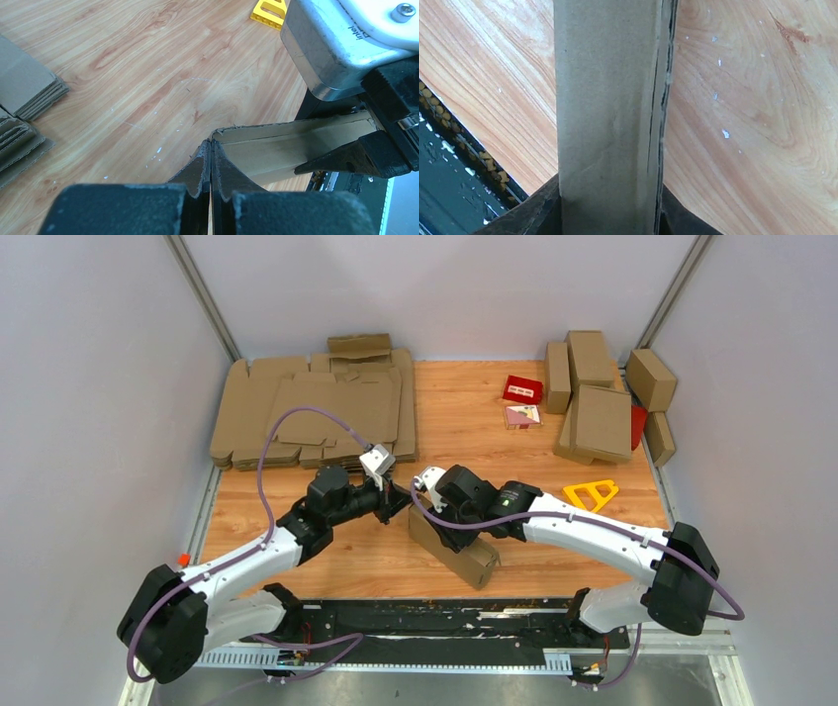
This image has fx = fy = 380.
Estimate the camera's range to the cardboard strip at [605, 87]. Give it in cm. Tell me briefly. The z-distance from the camera to the cardboard strip at [605, 87] is 11 cm.
